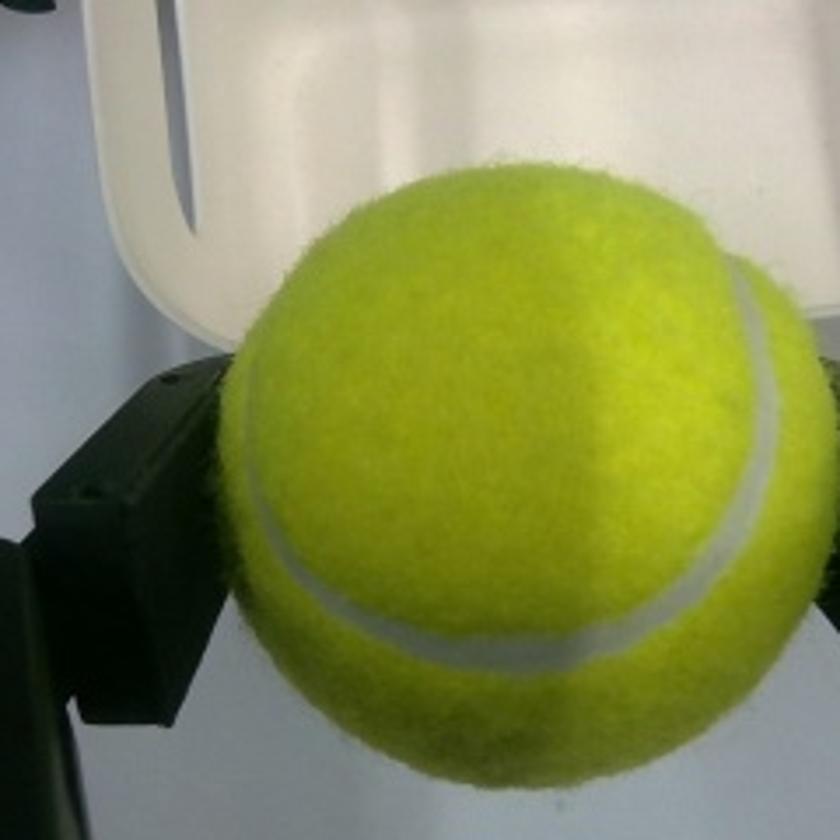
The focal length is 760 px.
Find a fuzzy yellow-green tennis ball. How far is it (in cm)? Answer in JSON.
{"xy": [530, 463], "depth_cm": 6.7}
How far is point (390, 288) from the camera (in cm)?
7.3
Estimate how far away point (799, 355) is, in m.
0.078
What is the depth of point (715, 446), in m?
0.069
